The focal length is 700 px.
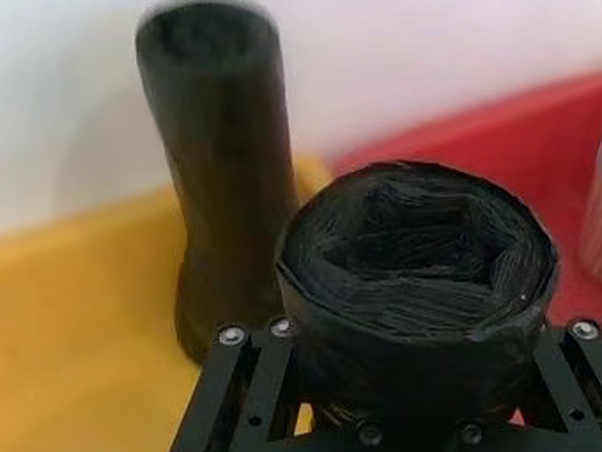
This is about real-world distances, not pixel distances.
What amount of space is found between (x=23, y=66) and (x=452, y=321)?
0.191m

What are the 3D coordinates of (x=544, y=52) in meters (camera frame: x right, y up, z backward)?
(0.128, 0.091, -0.352)

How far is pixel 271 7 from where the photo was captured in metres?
0.273

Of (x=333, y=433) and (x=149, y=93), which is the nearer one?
(x=333, y=433)

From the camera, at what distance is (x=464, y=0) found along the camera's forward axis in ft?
1.021

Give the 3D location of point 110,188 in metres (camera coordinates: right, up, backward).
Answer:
(-0.079, 0.016, -0.303)

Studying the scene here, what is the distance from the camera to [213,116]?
22.0 cm

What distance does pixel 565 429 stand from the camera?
0.125m

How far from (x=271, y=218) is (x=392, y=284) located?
132 millimetres

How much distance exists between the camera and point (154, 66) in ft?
0.712

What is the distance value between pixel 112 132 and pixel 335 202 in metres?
0.165

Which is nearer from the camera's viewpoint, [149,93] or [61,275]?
[149,93]

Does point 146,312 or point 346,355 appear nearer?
point 346,355

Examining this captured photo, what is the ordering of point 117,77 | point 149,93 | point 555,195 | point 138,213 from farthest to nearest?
point 555,195 → point 138,213 → point 117,77 → point 149,93

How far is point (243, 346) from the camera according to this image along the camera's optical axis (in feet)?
0.491

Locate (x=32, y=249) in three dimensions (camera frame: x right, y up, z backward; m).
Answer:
(-0.108, -0.009, -0.295)

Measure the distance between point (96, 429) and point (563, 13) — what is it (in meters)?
0.296

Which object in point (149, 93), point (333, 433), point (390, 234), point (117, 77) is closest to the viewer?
point (333, 433)

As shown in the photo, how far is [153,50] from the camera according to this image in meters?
0.221

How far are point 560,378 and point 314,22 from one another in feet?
0.633

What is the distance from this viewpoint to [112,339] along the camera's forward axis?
0.337 metres

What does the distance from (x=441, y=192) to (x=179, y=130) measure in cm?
11.3

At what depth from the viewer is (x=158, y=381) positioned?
0.323 metres
